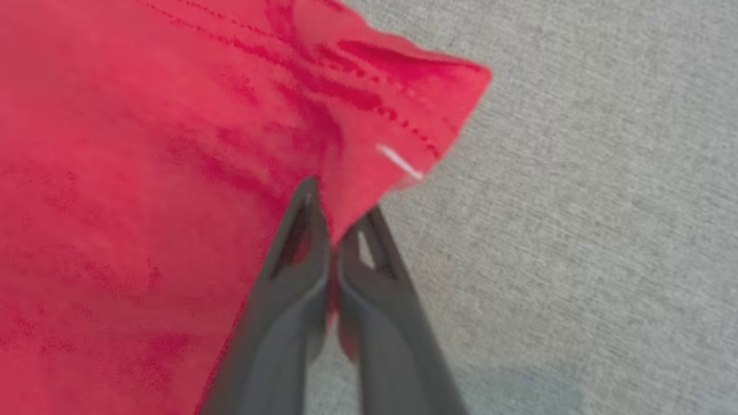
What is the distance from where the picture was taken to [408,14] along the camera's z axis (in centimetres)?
16.7

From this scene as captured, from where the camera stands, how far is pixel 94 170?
143 millimetres

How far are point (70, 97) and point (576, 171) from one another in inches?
5.76

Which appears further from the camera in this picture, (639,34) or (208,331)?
(639,34)

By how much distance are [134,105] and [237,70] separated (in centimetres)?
3.0

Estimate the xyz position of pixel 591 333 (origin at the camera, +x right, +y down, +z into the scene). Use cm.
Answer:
(6.3, 3.5, 17.2)

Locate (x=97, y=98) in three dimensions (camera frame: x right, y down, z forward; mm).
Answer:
(-73, -29, 142)

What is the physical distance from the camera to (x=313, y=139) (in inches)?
5.85

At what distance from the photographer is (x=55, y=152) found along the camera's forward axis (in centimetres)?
14.1

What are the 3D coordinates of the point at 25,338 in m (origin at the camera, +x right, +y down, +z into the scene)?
(-0.087, 0.033, 0.137)

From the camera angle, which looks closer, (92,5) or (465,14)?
(92,5)

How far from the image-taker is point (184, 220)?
0.479ft

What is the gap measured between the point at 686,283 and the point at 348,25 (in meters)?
0.125

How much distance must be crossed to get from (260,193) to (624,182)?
0.109m

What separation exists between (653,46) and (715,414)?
11.2cm

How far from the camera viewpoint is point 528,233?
0.170m

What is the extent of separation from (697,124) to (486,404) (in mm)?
108

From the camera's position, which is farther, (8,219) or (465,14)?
(465,14)

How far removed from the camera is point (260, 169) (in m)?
0.147

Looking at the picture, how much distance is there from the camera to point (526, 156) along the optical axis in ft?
0.560

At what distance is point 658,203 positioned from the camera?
0.584 feet
